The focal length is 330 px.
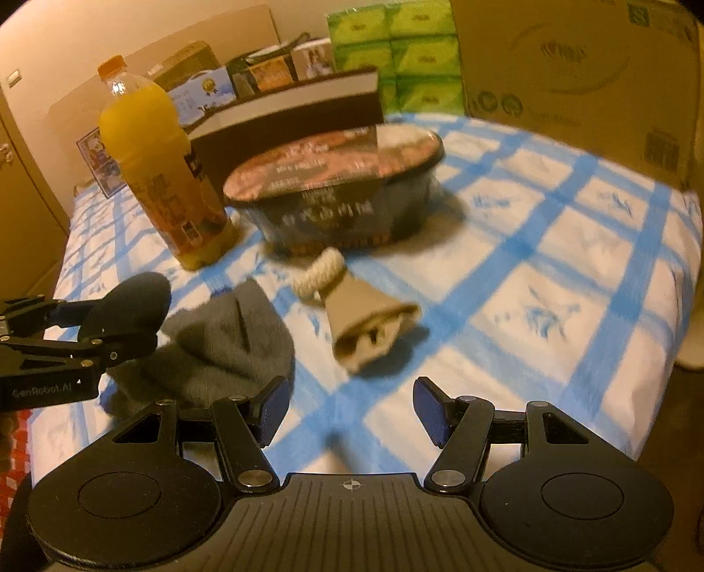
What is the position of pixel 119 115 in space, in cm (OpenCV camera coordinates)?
(-23.3, -18.8, 22.5)

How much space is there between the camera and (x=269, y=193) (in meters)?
0.251

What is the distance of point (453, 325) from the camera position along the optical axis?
0.757 ft

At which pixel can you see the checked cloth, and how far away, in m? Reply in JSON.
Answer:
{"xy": [550, 273], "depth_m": 0.239}

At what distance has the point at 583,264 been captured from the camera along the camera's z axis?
9.29 inches

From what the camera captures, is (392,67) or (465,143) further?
(392,67)

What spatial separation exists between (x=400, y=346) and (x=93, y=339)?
0.679 ft

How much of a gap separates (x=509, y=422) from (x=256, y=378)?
17.2 centimetres

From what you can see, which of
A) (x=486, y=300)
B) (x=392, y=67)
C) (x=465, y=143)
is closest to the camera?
(x=486, y=300)

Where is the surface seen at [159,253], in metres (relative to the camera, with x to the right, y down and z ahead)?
(-0.277, -0.072, 0.411)

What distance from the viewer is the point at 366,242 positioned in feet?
0.988

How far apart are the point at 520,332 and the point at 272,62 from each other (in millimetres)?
844

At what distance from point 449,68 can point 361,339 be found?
53.3 cm

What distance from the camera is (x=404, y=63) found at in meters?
0.492

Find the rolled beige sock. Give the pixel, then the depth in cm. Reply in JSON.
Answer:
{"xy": [365, 321], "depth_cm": 21.1}

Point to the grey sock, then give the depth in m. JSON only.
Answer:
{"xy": [219, 348], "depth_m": 0.227}

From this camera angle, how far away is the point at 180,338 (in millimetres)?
255

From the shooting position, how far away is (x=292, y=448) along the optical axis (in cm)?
19.5

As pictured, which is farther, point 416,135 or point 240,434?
point 416,135

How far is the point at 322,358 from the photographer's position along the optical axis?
0.779 feet
